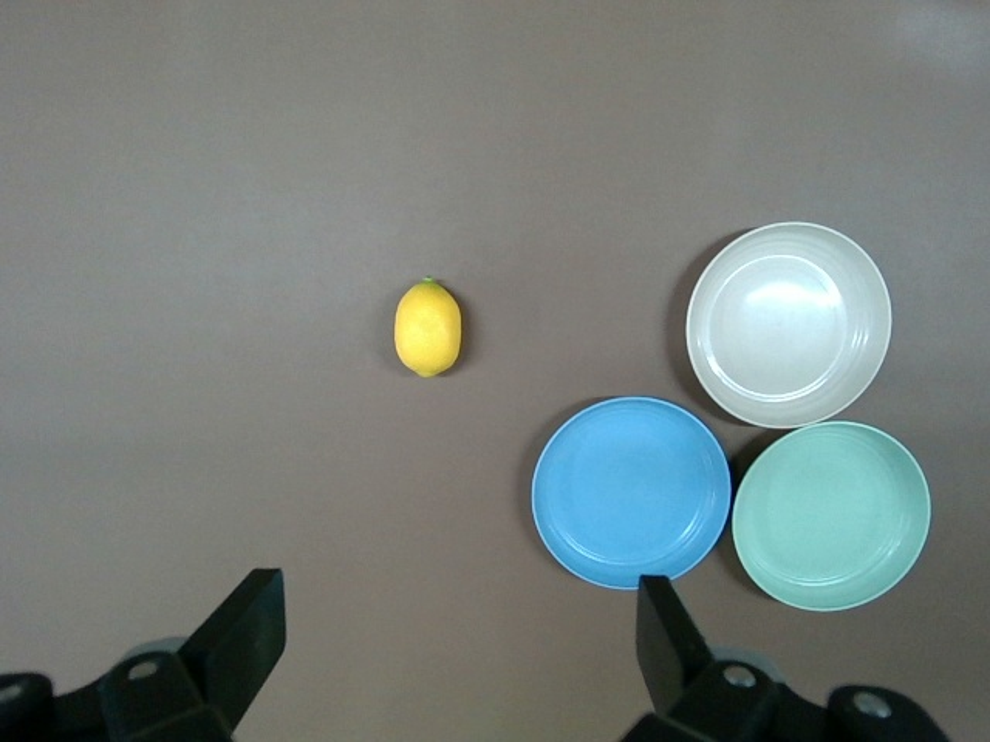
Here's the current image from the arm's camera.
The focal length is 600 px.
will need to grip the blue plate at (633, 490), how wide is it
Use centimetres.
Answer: 20.0
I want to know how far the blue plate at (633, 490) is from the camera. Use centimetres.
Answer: 61.3
